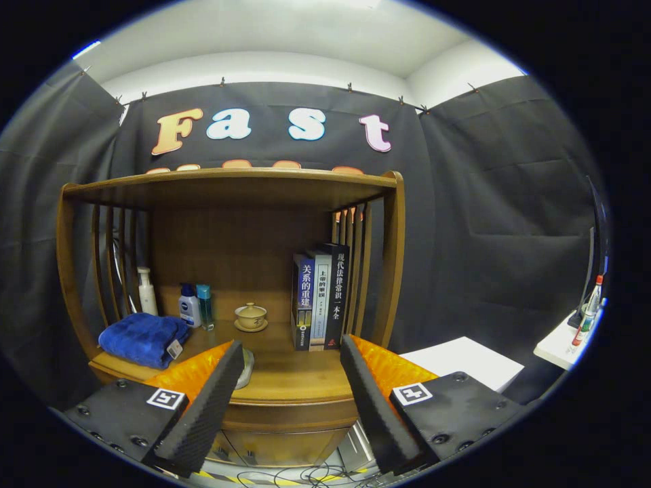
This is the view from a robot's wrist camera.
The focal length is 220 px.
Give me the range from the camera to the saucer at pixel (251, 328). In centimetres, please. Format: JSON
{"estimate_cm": 52.9}
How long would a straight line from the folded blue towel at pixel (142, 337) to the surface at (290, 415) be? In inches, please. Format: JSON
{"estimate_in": 13.5}
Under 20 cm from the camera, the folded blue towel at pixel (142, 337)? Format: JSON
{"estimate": false}
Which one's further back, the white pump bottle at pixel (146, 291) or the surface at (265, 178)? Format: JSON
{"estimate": "white pump bottle at pixel (146, 291)"}
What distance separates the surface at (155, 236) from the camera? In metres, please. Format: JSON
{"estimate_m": 0.531}
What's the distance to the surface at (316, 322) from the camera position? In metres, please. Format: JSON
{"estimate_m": 0.461}
